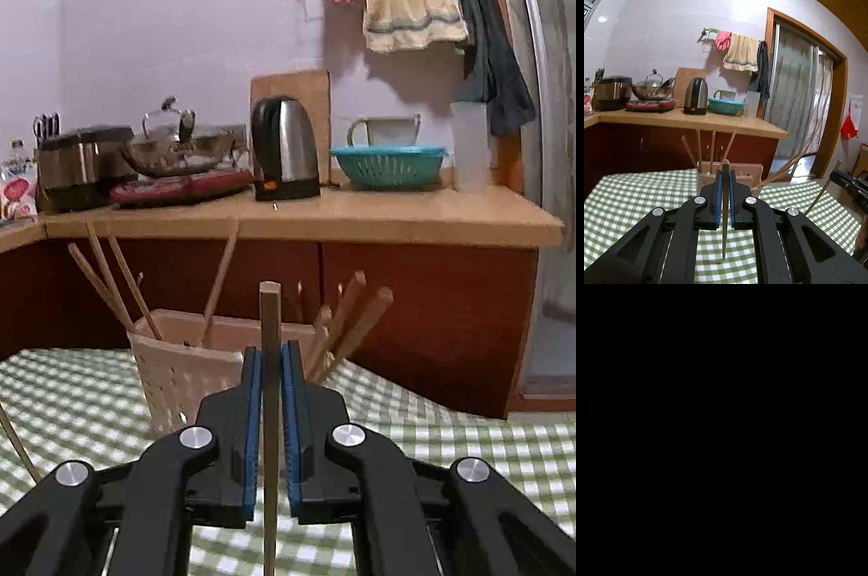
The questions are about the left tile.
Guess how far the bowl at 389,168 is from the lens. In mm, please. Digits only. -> 861
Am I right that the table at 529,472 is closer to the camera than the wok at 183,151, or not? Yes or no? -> yes
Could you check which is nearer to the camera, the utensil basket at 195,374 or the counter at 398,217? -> utensil basket
